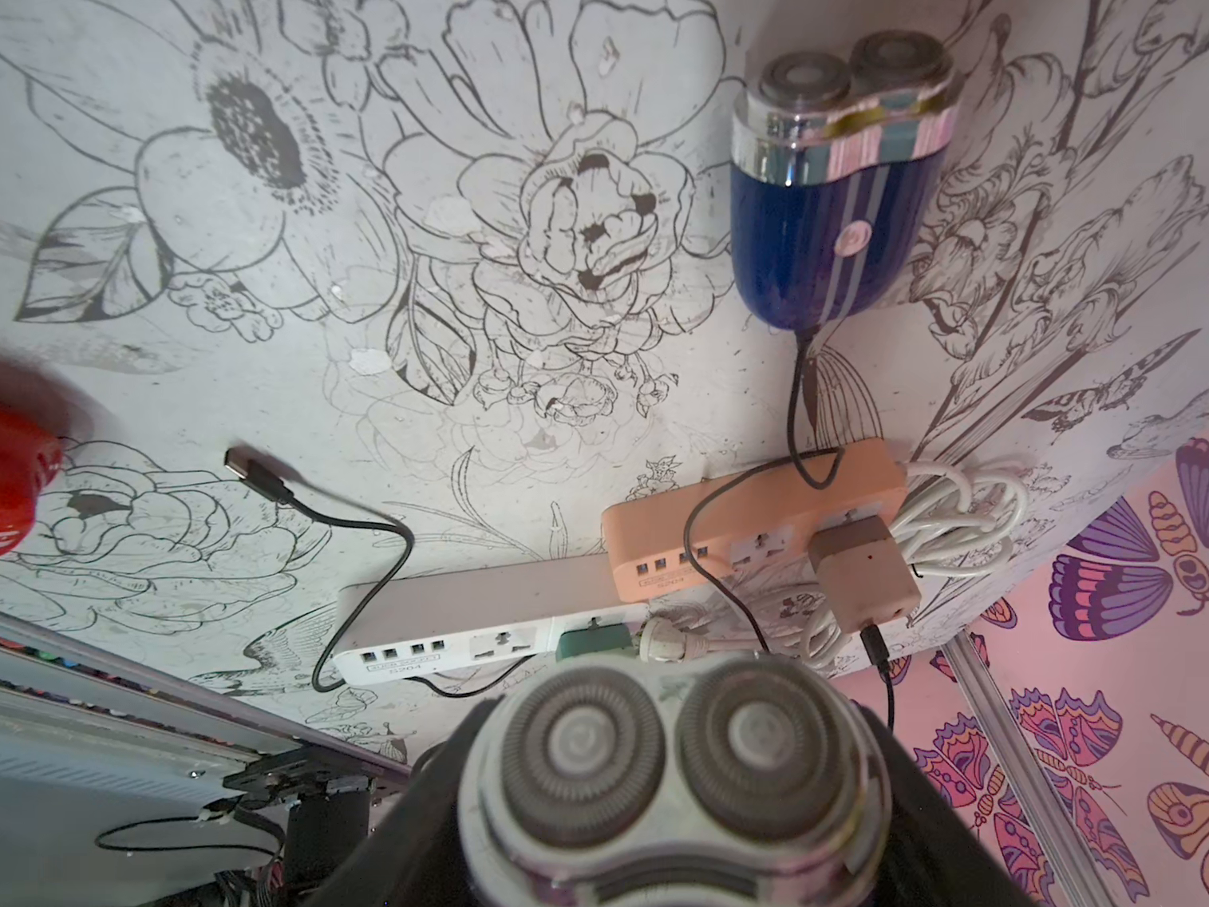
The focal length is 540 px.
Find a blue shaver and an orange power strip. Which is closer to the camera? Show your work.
Blue shaver: pixel (842, 132), depth ≈ 12.2 cm
Orange power strip: pixel (757, 525), depth ≈ 26.8 cm
Compare the depths: 12.2 < 26.8
Closer: blue shaver
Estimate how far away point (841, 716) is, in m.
0.067
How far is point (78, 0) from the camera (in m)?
0.099
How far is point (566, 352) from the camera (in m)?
0.192
